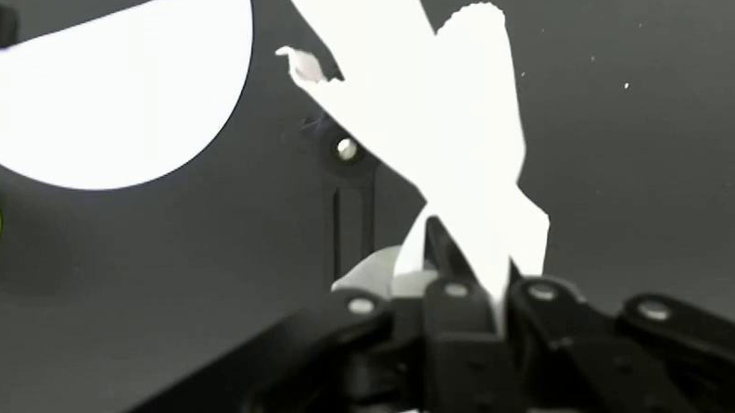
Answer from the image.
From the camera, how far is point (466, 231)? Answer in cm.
15.5
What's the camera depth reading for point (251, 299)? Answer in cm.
54.9
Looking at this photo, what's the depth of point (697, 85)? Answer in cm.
46.4
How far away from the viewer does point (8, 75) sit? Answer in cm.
47.5
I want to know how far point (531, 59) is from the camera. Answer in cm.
46.0
